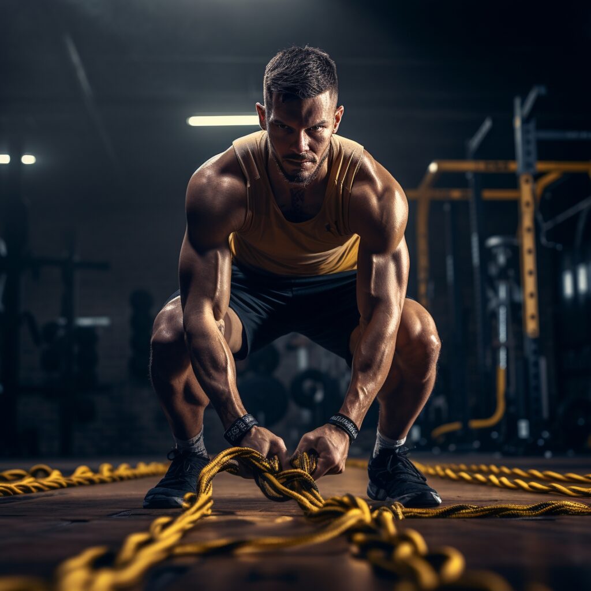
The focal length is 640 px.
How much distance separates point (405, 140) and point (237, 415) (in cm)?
545

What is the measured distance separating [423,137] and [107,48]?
3108mm

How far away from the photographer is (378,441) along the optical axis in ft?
5.66

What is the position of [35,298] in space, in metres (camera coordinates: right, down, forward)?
(-3.04, 0.04, 7.54)

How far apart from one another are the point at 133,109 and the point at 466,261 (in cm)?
410

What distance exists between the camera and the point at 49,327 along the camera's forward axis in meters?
6.09

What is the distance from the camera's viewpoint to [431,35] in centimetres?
460

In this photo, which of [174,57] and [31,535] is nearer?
[31,535]

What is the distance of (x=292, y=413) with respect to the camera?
7.25 metres

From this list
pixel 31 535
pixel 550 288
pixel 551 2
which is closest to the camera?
pixel 31 535

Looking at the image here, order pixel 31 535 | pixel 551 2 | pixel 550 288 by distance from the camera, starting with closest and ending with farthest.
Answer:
pixel 31 535 → pixel 551 2 → pixel 550 288

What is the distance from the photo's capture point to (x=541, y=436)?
4.20m

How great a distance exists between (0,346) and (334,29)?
12.3 ft

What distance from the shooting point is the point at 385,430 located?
67.6 inches

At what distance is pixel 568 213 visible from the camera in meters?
6.78

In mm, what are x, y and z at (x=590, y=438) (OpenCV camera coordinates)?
(2148, 1041, 4695)

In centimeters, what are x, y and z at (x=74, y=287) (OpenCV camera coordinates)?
(-205, -7, 597)

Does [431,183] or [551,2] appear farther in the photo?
[431,183]

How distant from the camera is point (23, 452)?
5.82 metres

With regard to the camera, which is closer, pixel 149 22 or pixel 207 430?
pixel 149 22

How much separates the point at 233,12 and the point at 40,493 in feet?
11.8

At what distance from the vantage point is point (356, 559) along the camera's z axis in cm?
79

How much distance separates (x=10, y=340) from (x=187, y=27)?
2.73 m
